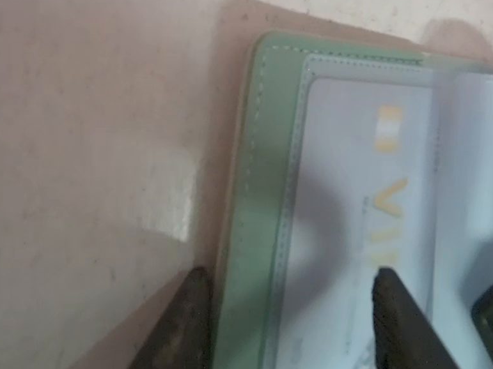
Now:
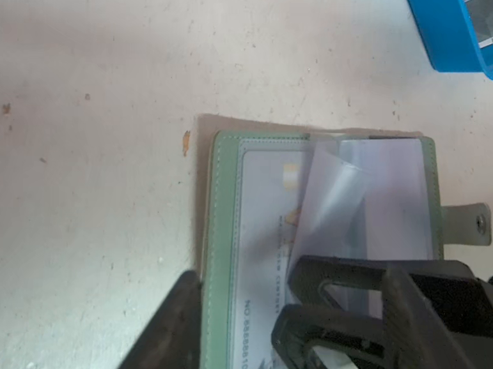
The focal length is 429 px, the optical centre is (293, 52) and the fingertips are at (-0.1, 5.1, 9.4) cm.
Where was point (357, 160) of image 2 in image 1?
out of view
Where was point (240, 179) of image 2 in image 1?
[301, 125]
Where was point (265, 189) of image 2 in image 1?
[344, 147]
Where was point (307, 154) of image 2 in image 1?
[421, 92]
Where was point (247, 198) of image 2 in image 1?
[311, 158]
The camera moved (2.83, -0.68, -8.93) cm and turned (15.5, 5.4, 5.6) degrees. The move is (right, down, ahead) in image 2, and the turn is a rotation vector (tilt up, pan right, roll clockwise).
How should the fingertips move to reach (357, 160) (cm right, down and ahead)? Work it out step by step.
In image 1: out of view, so can't triangulate
Depth by eye ~ 22.7 cm
Right of the camera ~ 3.4 cm
Down from the camera ~ 5.3 cm
Offset = (right, down, depth) - fingertips = (3.4, 5.3, 22.7) - (-0.1, 5.1, 9.4) = (3.5, 0.2, 13.3) cm
Is that point where the fingertips would close? no
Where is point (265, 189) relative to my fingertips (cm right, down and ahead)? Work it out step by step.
In image 1: (344, 147)
Lens distortion: small
With the camera's turn undone = (344, 147) rotated by (-15.5, -5.4, -5.6) degrees = (322, 274)
Disparity in y = 274 - 189 = 85 px
Pixels from centre = 274 - 52 = 222 px
Depth = (focal length * move down - pixels from centre * move ahead) / disparity = (429 * (-0.68) - 222 * (-8.93)) / 85 = (-291.72 - (-1982.46)) / 85 = 1690.74 / 85 = 19.9 cm
Right of the camera ~ -1.3 cm
Down from the camera ~ 6.0 cm
Offset = (right, down, depth) - fingertips = (-1.3, 6.0, 19.9) - (-0.1, 5.1, 9.4) = (-1.2, 0.9, 10.5) cm
Is that point where the fingertips would close? no
